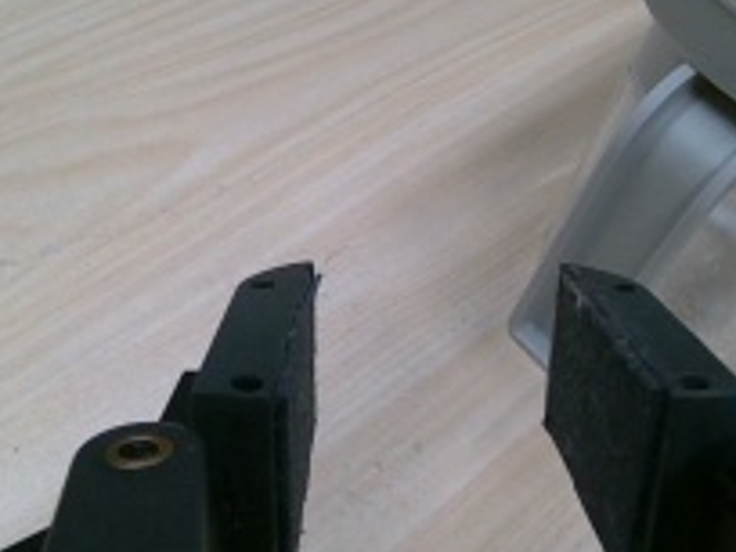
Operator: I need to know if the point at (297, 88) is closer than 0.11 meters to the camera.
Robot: No.
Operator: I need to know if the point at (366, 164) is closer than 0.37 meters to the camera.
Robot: Yes.
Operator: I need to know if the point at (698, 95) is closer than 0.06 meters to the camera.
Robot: No.
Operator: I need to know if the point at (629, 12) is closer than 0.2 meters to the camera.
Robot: No.
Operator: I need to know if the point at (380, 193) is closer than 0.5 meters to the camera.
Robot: Yes.
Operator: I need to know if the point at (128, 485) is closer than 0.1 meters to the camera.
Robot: Yes.
